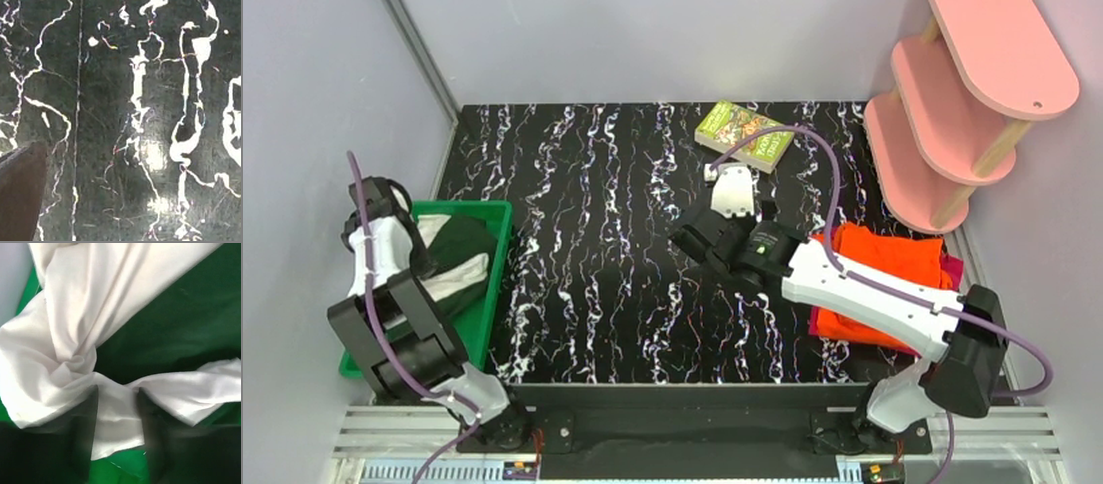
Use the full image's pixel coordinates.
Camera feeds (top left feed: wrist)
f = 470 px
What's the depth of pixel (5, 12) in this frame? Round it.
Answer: 0.35 m.
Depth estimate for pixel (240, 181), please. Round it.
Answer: 0.34 m.
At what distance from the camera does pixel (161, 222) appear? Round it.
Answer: 0.34 m.
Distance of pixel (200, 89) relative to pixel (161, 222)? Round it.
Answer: 0.10 m.
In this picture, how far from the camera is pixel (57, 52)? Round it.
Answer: 0.35 m.
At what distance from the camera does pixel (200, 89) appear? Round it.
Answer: 0.34 m.
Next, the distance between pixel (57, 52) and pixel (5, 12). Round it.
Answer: 0.05 m.
